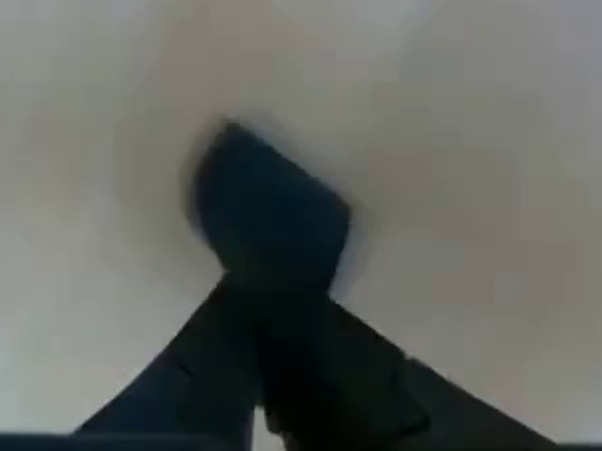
### Please report the distance between the lens and the spot at pixel (148, 223). (in mm) A rough figure will do.
109

### is the spot at pixel (444, 90) further away than 180 millimeters from cam
No.

### Depth reading at the spot at pixel (551, 82), in mm? A rough figure will do.
110

### How far does the spot at pixel (585, 60) sit from the spot at pixel (169, 38), in mm? A rough figure will do.
65

### Let me know whether the spot at pixel (40, 58) is farther from the camera than 200 millimeters.
No.

### How far is the spot at pixel (585, 60) from where the picture was taken, in mm? A rough figure will do.
109

